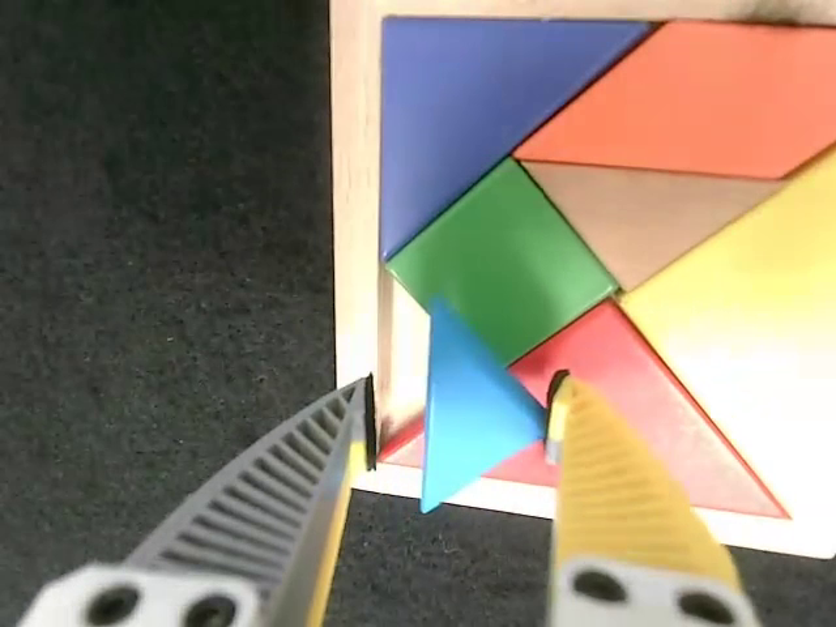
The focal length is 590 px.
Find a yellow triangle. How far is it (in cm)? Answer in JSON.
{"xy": [745, 340], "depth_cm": 12.9}
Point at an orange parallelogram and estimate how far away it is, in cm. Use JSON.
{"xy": [706, 99], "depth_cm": 11.2}
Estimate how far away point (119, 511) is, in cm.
18.6
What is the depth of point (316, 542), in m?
0.091
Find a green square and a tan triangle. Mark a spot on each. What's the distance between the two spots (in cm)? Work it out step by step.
Green square: pixel (504, 267), depth ≈ 13.0 cm
Tan triangle: pixel (652, 222), depth ≈ 12.2 cm
Gap across the image ≈ 3.0 cm
Depth gap = 13.0 − 12.2 = 0.8 cm
Distance = √(gap across the image² + depth gap²) = √(3.0² + 0.8²) = 3.1 cm
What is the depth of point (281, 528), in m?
0.086
